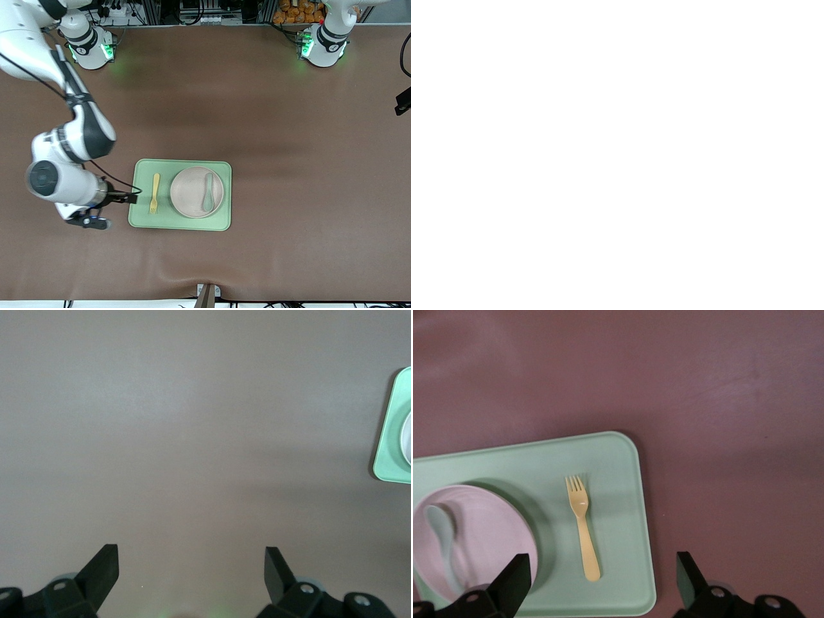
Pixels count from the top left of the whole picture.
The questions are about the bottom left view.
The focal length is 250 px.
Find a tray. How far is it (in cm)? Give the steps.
Pixel: (387, 438)
Endpoints: (391, 387), (391, 481)
Size in pixels = 481 - 387 = 94 px
Actual size ~ 22.1 cm
Distance from the camera = focal length * actual size / size in pixels = 250 * 22.1 / 94 = 58.8 cm
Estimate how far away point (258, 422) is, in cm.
59.2
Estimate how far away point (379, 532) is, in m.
0.631
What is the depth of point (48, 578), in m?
0.689
